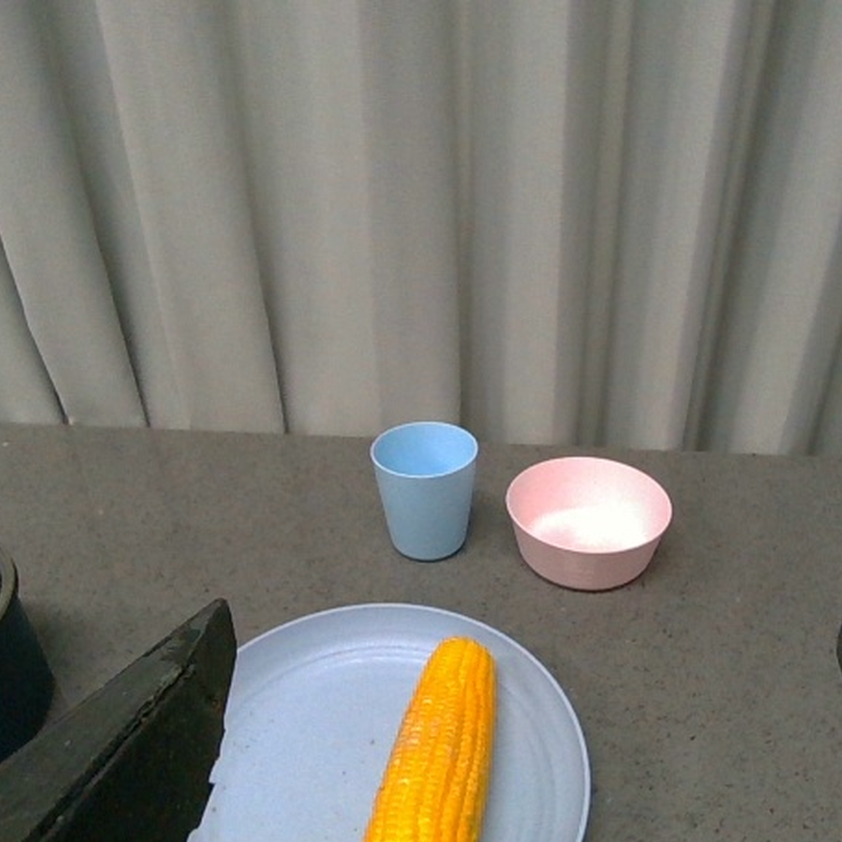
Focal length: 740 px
Shift needed to aim at the yellow-orange corn cob, excluding any forward motion, in millimetres? left 22; down 228
how much distance between gripper fingers and the pale blue plate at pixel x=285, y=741
I need it in millimetres. Number only. 354
Given the gripper's current pointing direction, how far ahead of the fingertips is the yellow-orange corn cob, in millimetres? Number only. 151
